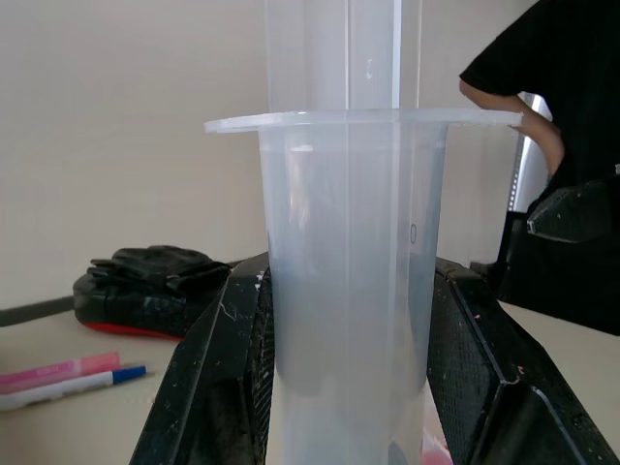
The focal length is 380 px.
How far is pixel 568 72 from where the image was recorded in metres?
0.801

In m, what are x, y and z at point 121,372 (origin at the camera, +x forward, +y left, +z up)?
(0.376, 0.185, -0.137)

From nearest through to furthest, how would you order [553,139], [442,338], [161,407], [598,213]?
[161,407] < [442,338] < [598,213] < [553,139]

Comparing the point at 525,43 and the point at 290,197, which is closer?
the point at 290,197

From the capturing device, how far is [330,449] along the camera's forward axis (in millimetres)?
86

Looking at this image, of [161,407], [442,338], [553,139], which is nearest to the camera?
[161,407]

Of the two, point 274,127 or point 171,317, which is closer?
point 274,127

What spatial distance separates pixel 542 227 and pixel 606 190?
3.8 centimetres

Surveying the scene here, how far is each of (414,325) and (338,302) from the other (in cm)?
1.7

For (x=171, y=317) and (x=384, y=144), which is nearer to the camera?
(x=384, y=144)

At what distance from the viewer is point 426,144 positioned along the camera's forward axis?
71mm

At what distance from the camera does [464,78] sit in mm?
879

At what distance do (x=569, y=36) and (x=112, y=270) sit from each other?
986mm

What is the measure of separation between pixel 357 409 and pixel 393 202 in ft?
0.150

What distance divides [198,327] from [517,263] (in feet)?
3.022

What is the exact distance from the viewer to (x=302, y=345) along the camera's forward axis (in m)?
0.081

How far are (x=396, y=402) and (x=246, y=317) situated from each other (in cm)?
4.1

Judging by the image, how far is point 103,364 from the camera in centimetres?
37.7

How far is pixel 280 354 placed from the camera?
8.6 centimetres

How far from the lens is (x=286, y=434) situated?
0.092 m

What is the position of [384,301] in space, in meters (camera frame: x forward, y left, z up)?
(0.075, -0.015, -0.013)

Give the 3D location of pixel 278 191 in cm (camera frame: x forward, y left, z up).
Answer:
(7.7, 0.6, 0.9)

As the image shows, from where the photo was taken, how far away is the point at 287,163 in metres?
0.074
